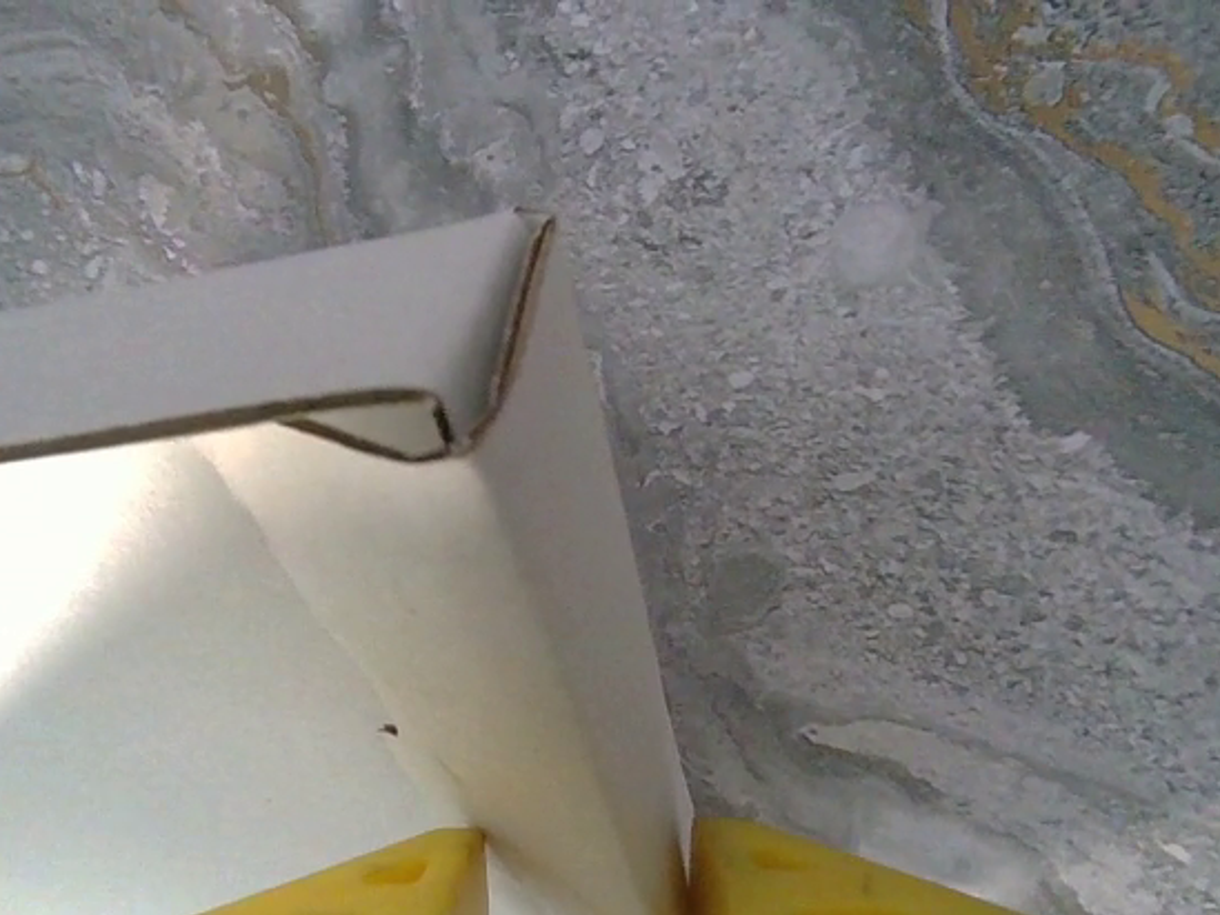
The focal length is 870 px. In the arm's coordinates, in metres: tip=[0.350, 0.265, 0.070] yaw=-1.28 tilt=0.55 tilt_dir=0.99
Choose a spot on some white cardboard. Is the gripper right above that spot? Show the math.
White cardboard: pixel (470, 571)
Where the gripper would land: (588, 862)
Gap right in the picture ≈ 0.003 m
Gap up in the picture ≈ 0.034 m
Picture right, in the arm's axes = (cos(yaw), sin(yaw)) = (cos(-1.28), sin(-1.28)) = (0.287, -0.958)
Picture up, in the arm's axes = (-sin(yaw), cos(yaw)) = (0.958, 0.287)
Move = gap right × picture right + gap up × picture up = 0.003 × (0.287, -0.958) + 0.034 × (0.958, 0.287) = (0.033, 0.007) m
New position = tip + move = (0.350, 0.265) + (0.033, 0.007) = (0.383, 0.272) m
Distance to move = √(0.033² + 0.007²) = 0.034 m
Lined up (within 0.02 m)? 0.034 ≥ 0.02, so no
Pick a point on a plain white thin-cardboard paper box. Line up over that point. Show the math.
Plain white thin-cardboard paper box: pixel (390, 465)
Where the gripper would land: (588, 862)
Gap right in the picture ≈ 0.000 m
Gap up in the picture ≈ 0.041 m
Picture right, in the arm's axes = (cos(yaw), sin(yaw)) = (cos(-1.28), sin(-1.28)) = (0.287, -0.958)
Picture up, in the arm's axes = (-sin(yaw), cos(yaw)) = (0.958, 0.287)
Move = gap right × picture right + gap up × picture up = 0.000 × (0.287, -0.958) + 0.041 × (0.958, 0.287) = (0.039, 0.012) m
New position = tip + move = (0.350, 0.265) + (0.039, 0.012) = (0.389, 0.277) m
Distance to move = √(0.039² + 0.012²) = 0.041 m
Lined up already (within 0.02 m)? 0.041 ≥ 0.02, so no
